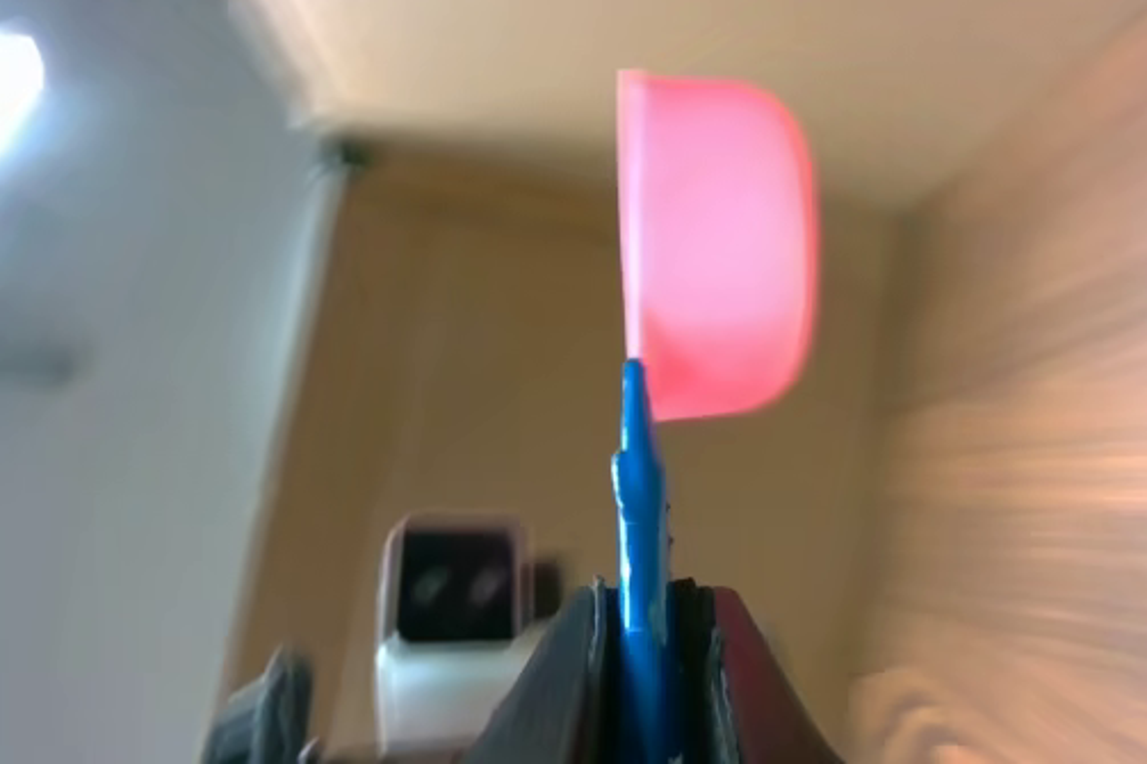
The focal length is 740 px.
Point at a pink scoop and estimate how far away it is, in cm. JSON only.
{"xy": [719, 208], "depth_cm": 13.5}
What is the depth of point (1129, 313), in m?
0.531
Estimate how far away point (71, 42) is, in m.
2.118
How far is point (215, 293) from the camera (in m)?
2.063
